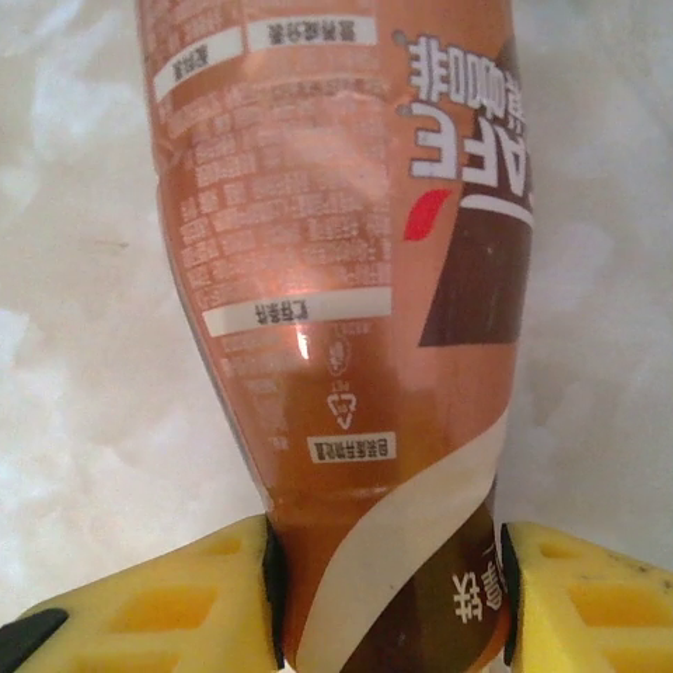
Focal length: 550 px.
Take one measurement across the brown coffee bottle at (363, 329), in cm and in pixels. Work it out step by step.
Actual size ~ 4.1 cm
Edge pixels: (199, 347), (520, 313)
Size in the image = sqrt((520 - 199)**2 + (347 - 313)**2) = 323 px
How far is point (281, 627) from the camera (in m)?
0.082
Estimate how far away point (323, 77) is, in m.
0.060
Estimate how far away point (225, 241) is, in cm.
6.4
